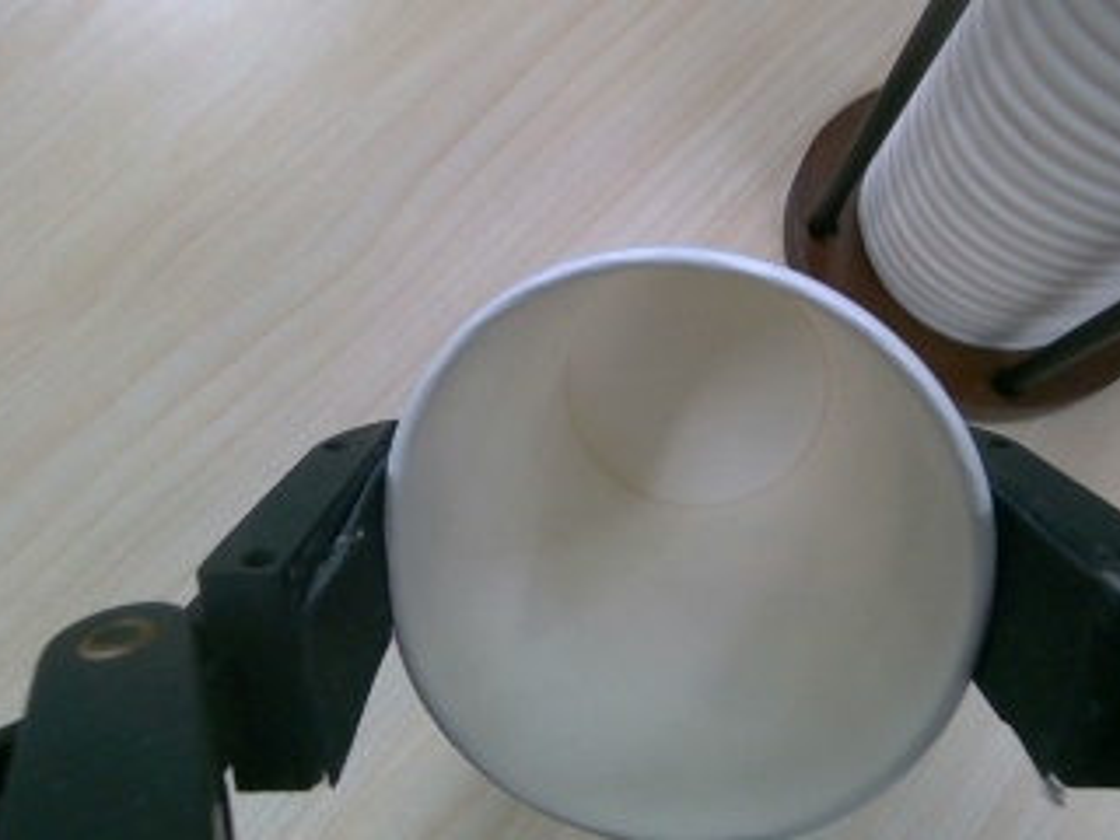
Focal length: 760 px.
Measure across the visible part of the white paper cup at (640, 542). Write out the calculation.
True size ≈ 6.3 cm
Opposite edges: (390, 542), (992, 542)
Size in pixels = 992 − 390 = 602 px
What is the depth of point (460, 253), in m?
0.215
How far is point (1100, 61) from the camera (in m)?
0.121
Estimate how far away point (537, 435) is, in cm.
11.5
